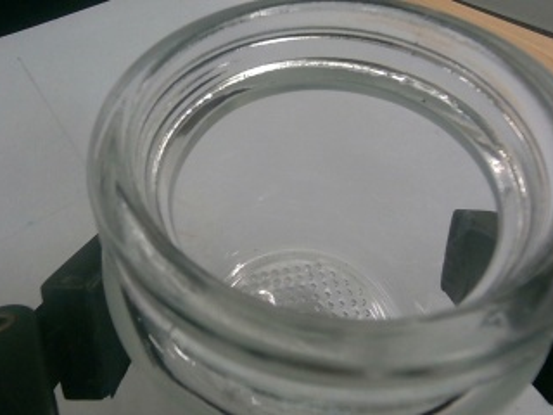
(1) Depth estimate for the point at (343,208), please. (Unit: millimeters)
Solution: Close to 217 mm.
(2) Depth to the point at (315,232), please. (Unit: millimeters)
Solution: The point at (315,232) sits about 206 mm away.
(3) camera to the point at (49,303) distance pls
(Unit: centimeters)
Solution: Looks like 6.4 cm.
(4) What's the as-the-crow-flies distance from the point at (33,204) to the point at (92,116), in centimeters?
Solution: Around 8.1 cm, point to point.
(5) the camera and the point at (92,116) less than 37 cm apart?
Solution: Yes
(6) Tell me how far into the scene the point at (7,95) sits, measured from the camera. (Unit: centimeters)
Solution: Estimated at 29.1 cm.
